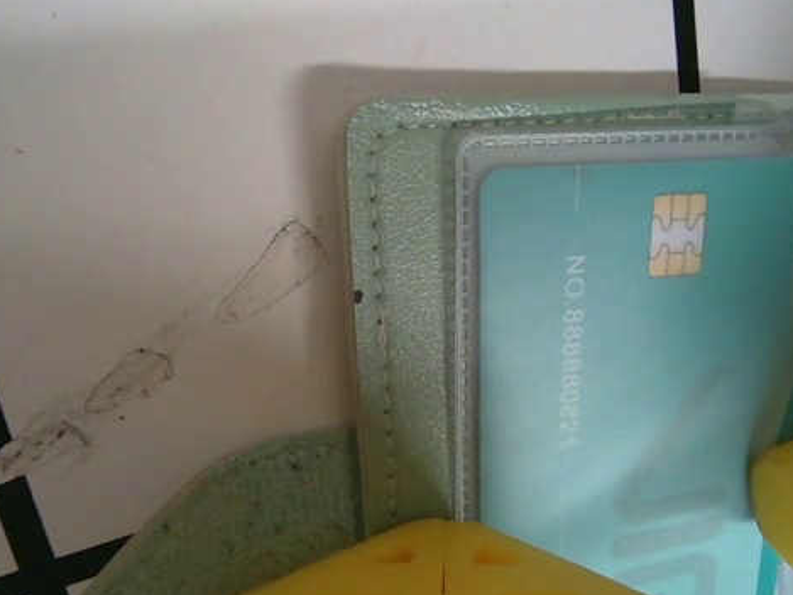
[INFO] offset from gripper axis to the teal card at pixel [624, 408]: Right: 2.5 centimetres, up: 1.9 centimetres.
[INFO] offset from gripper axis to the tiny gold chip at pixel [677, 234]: Right: 3.1 centimetres, up: 4.2 centimetres.
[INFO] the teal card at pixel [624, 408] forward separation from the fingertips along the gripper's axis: 0.8 centimetres.
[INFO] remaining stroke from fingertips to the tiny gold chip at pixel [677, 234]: 1.6 centimetres.
